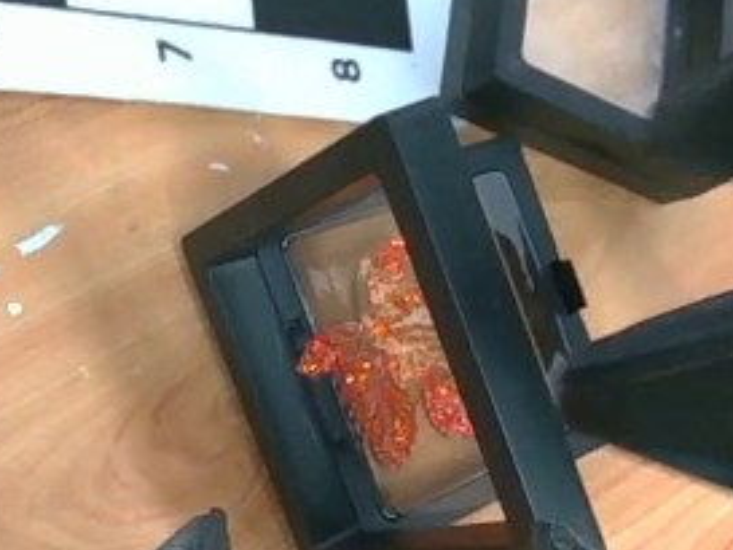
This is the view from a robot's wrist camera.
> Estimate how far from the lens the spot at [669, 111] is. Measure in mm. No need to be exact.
Roughly 211 millimetres.
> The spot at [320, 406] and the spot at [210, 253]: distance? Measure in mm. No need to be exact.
approx 33 millimetres
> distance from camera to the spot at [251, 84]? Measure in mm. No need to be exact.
231 millimetres.
